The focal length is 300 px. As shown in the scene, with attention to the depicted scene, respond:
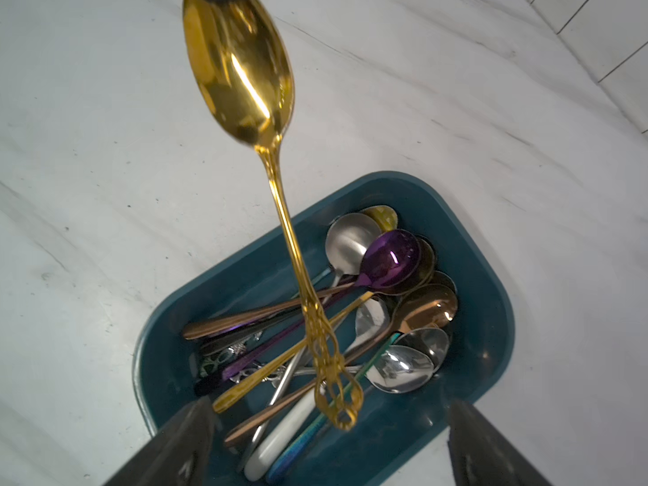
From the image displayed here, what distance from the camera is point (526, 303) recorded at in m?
0.28

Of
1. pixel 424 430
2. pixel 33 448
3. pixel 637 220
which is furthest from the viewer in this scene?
pixel 637 220

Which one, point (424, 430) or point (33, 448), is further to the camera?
point (33, 448)

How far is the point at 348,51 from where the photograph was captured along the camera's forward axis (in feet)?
1.10

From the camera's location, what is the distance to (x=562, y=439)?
0.26 m

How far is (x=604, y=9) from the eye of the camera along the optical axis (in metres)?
0.33

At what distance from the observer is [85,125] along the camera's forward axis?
29.6 cm

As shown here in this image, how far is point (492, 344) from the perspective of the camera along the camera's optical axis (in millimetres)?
219

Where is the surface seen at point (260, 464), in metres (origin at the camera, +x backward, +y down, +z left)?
(-0.227, 0.158, 0.048)

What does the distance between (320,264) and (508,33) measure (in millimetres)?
347

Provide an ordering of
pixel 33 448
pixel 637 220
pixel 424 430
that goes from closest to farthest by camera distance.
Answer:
pixel 424 430 → pixel 33 448 → pixel 637 220

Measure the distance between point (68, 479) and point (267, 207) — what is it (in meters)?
0.25

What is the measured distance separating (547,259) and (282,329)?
10.45 inches

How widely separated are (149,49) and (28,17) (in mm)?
129

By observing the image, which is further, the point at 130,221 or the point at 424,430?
the point at 130,221

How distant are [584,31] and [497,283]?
1.145ft

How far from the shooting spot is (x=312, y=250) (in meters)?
0.27

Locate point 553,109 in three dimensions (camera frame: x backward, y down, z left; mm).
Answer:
(-336, -140, -260)

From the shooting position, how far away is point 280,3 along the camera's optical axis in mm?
346

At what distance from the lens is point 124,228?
27.5 cm

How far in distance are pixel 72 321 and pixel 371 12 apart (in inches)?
16.63

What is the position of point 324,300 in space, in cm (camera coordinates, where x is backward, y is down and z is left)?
(-25.6, 4.6, 0.0)

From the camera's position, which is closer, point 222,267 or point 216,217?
point 222,267
